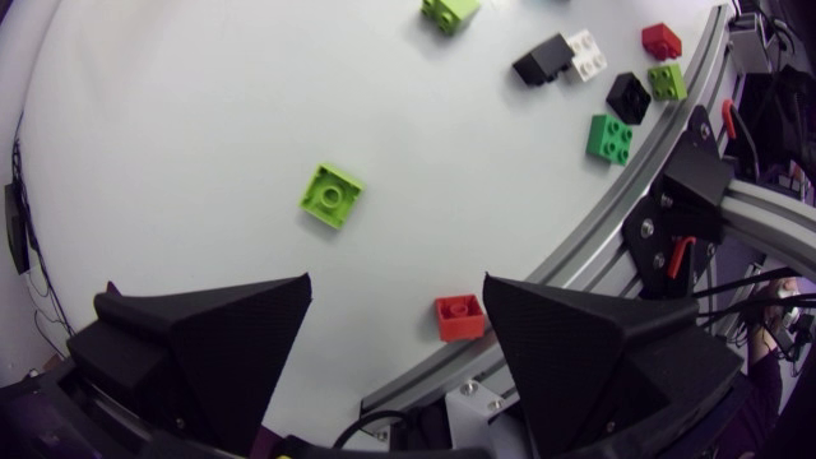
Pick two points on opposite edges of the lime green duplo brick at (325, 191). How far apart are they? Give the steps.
True size ≈ 3.2 cm
Edge pixels: (310, 182), (352, 207)
Size in the image = √((352 − 310)² + (207 − 182)²) = 49 px
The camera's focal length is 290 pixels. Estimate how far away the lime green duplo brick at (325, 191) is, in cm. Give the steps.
Distance = focal length × true size / size in the image = 290 × 3.2 / 49 = 18.9 cm
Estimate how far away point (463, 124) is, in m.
0.186
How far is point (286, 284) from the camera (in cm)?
8.7
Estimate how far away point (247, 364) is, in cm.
6.0
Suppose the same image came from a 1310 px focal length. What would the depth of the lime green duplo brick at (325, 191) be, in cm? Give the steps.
Distance = focal length × true size / size in the image = 1310 × 3.2 / 49 = 85.6 cm
